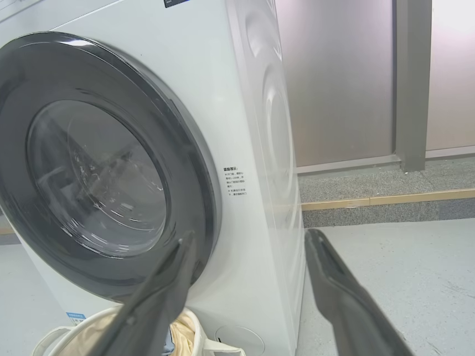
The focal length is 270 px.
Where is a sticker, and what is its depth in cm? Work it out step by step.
Location: (233, 175)
Endpoints: (233, 166), (237, 195)
Span in the image = sqrt((237 - 233)^2 + (195 - 166)^2) = 29 px
True span ≈ 4.8 cm
Depth = focal length * true span / span in the image = 270 * 4.8 / 29 = 44.7 cm
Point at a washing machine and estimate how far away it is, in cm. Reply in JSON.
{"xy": [115, 97], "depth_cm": 40.4}
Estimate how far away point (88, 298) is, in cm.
67.9
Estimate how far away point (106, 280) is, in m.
0.558
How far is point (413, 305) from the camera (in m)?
0.728
